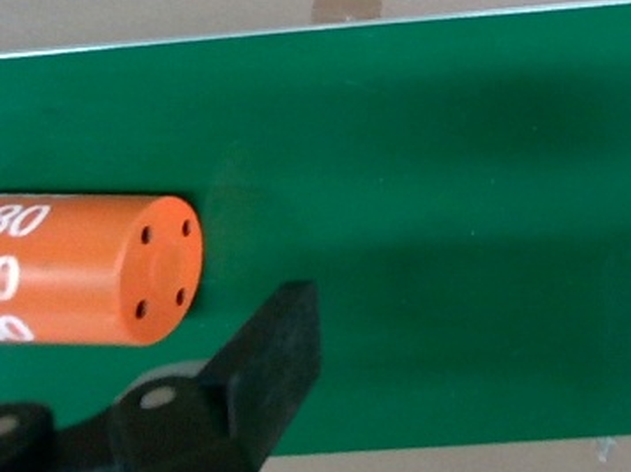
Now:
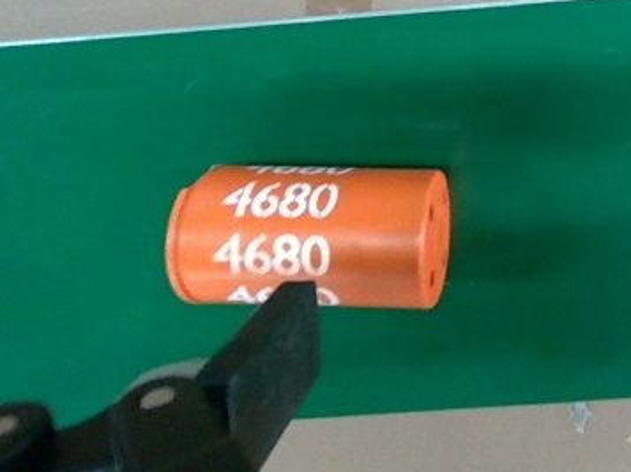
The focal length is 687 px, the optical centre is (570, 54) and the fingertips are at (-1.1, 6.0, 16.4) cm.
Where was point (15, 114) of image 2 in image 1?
[3, 129]
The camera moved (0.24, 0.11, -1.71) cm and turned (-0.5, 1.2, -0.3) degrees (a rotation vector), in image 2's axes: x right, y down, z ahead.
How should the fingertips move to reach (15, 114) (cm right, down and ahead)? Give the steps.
Same point in image 1: (3, 129)
Lens distortion: small
Without the rotation = (3, 129) rotated by (0.5, -1.2, 0.3) degrees = (-21, 121)
Disparity in x = -21 − 15 = -36 px
Pixels from centre = -21 − 570 = -591 px
Depth = (focal length × move right − pixels from centre × move ahead) ÷ disparity = (687 × 0.24 − (-591) × (-1.71)) ÷ (-36) = (164.88 − 1010.61) ÷ (-36) = -845.73 ÷ (-36) = 23.5 cm
Right of the camera ≈ -19.3 cm
Down from the camera ≈ 2.1 cm
From the fingertips = (right, down, depth) − fingertips = (-19.3, 2.1, 23.5) − (-1.1, 6.0, 16.4) = (-18.2, -3.9, 7.1) cm
Between the fingers? no
